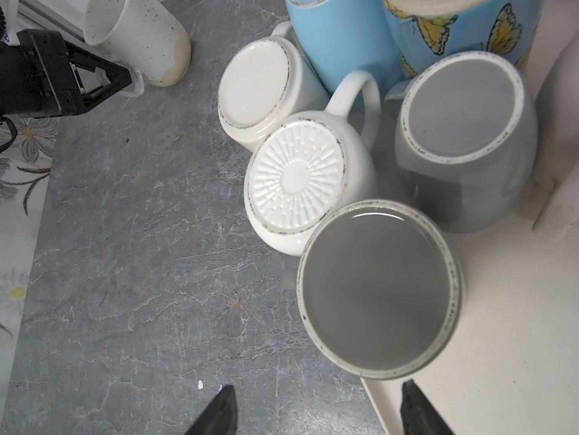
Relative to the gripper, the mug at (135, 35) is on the left.
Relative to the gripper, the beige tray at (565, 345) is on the right.
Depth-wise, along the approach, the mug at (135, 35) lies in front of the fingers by 33.8 cm.
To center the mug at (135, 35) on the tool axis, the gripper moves 21.2 cm left and 13.3 cm up.
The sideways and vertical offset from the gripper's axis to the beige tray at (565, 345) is 15.7 cm right and 5.0 cm down.
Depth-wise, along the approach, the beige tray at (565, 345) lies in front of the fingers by 7.4 cm.
